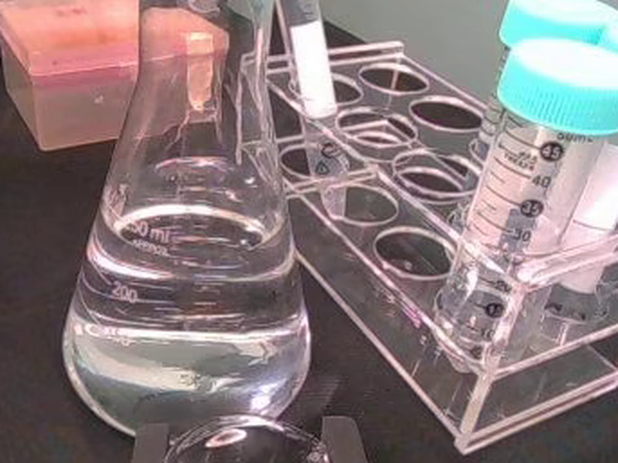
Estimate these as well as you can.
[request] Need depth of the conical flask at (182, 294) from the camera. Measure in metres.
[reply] 0.201m
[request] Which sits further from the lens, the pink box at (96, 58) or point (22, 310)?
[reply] The pink box at (96, 58)
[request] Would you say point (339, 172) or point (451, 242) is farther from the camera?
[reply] Point (339, 172)
